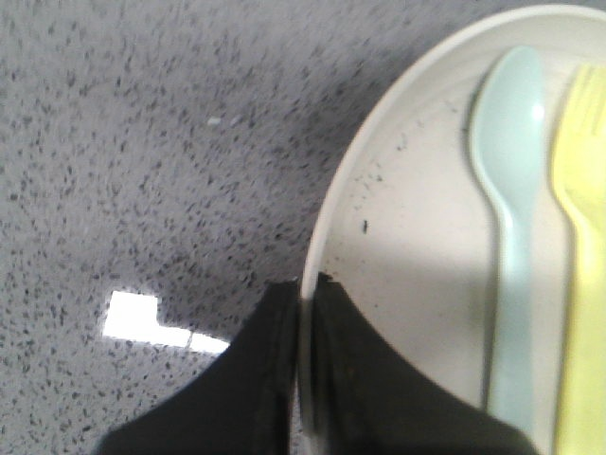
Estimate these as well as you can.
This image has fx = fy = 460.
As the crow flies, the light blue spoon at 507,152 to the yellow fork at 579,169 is 2.9 cm.
